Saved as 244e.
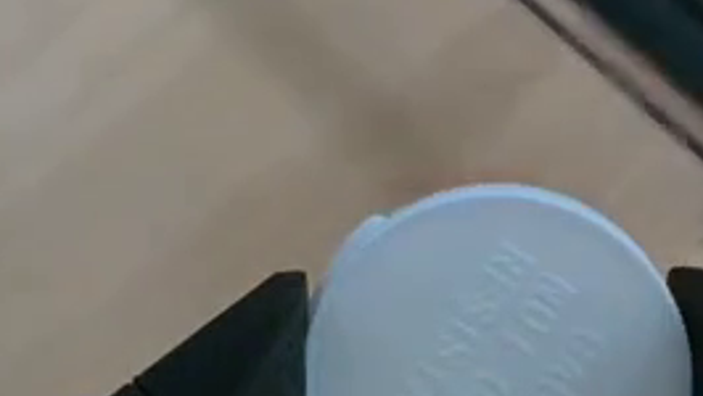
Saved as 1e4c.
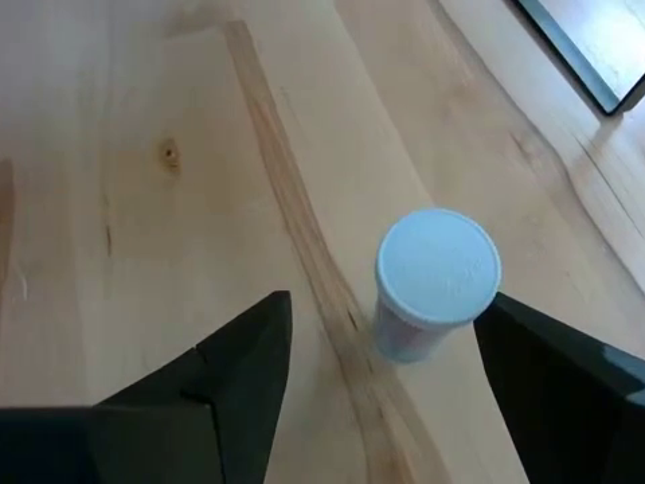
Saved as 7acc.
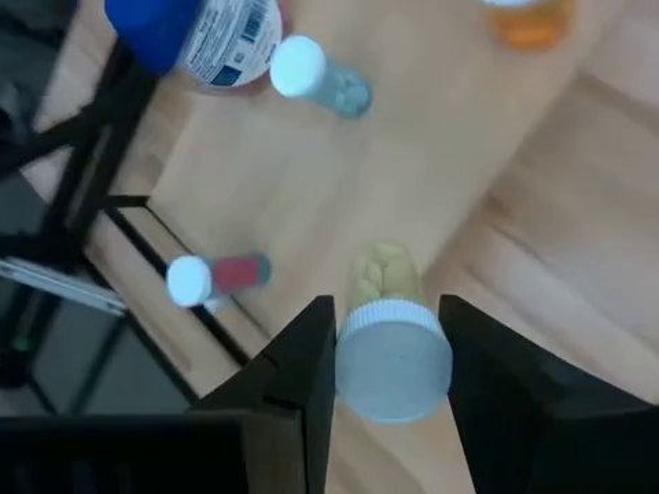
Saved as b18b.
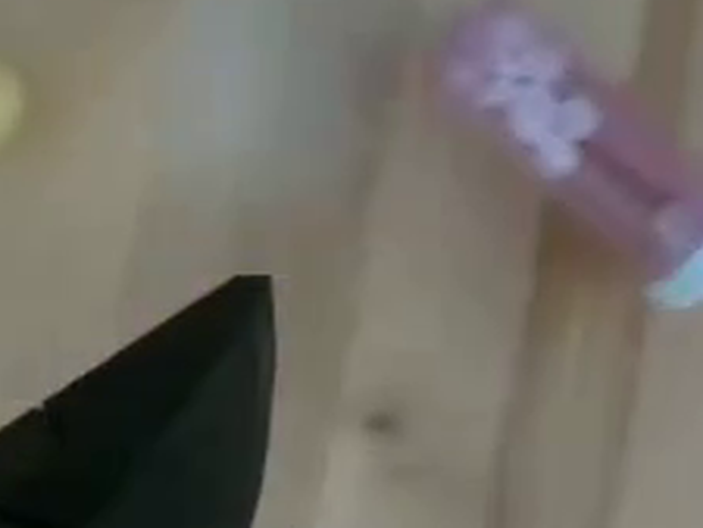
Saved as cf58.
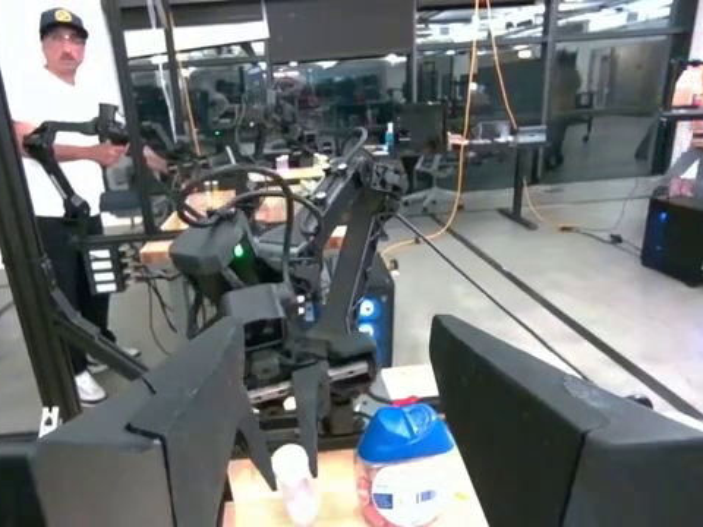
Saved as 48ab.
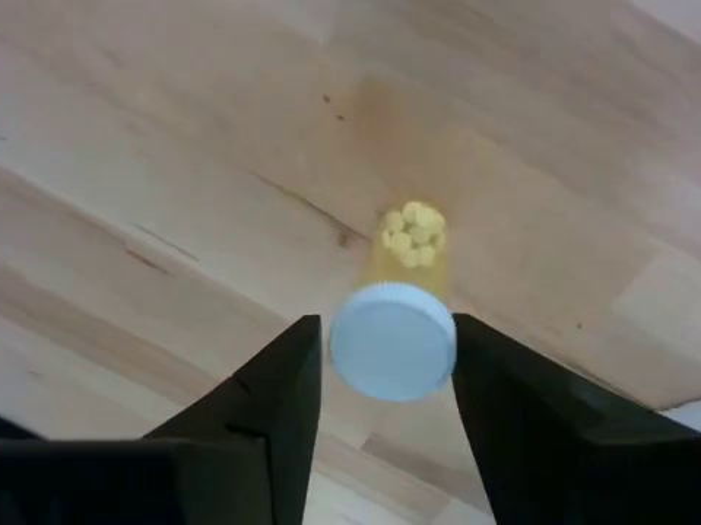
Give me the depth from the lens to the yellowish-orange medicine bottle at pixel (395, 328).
around 9.0 cm

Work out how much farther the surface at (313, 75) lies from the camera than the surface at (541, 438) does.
around 6.0 cm

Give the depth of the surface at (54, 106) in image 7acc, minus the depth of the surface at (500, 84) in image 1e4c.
44.6 cm

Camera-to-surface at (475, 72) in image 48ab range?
around 12.0 cm

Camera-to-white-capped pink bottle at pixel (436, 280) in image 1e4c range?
around 8.9 cm

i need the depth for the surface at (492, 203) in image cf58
around 499.4 cm

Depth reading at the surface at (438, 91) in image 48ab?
around 12.4 cm

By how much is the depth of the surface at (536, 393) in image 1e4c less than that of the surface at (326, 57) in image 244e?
10.5 cm

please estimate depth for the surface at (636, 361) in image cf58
around 238.0 cm

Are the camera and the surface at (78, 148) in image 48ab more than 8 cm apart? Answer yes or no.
yes

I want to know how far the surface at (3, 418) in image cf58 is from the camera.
around 209.8 cm

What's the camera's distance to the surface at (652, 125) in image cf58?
around 481.2 cm

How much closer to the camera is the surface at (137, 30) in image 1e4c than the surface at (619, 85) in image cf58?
448.8 cm

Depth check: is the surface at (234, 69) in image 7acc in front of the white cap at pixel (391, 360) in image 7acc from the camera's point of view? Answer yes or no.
no

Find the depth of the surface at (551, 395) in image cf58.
around 7.3 cm

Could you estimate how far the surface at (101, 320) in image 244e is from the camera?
around 18.2 cm

